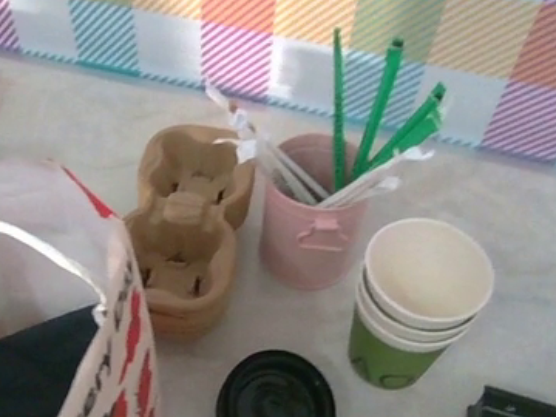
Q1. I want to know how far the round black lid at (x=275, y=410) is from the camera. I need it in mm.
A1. 470 millimetres

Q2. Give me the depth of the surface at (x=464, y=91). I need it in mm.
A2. 720 millimetres

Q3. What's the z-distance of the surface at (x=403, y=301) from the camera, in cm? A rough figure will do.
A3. 43 centimetres

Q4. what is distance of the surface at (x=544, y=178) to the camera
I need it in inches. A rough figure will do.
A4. 28 inches

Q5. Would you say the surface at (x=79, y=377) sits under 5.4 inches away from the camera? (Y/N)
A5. N

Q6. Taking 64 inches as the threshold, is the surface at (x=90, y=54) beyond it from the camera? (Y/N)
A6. N

